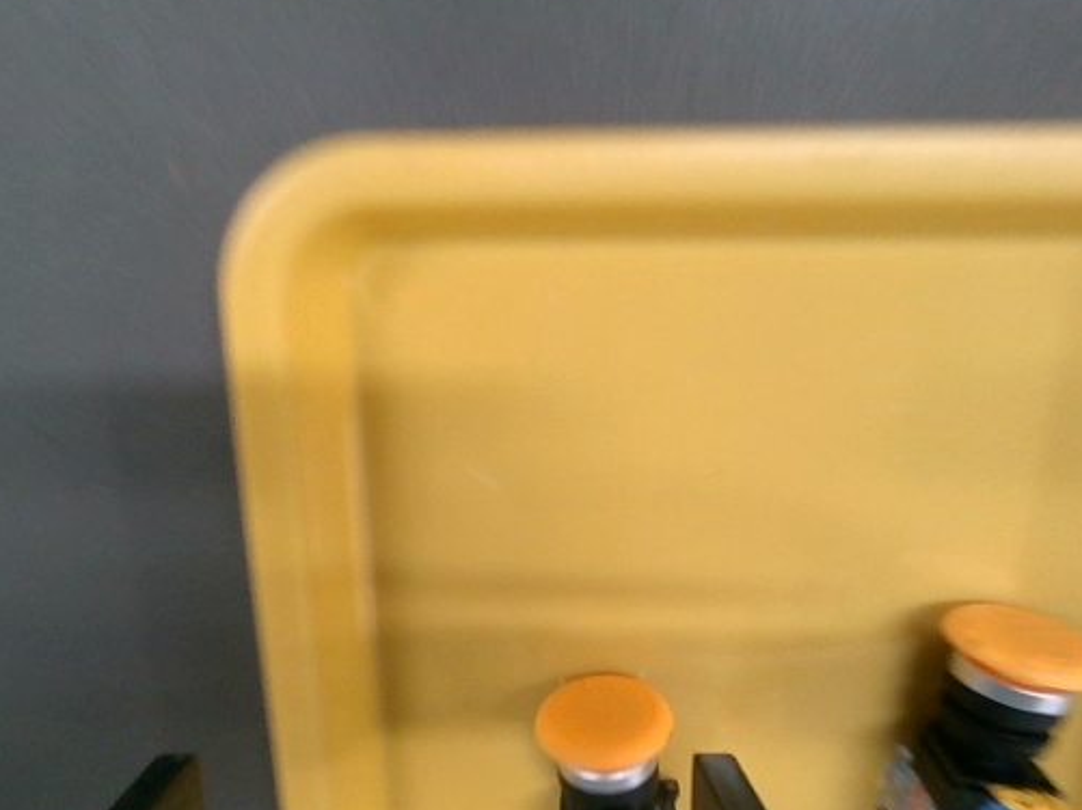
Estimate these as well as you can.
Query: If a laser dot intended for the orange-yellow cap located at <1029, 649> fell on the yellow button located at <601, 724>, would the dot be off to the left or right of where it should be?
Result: left
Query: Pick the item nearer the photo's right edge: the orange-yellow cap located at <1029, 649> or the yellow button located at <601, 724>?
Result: the orange-yellow cap
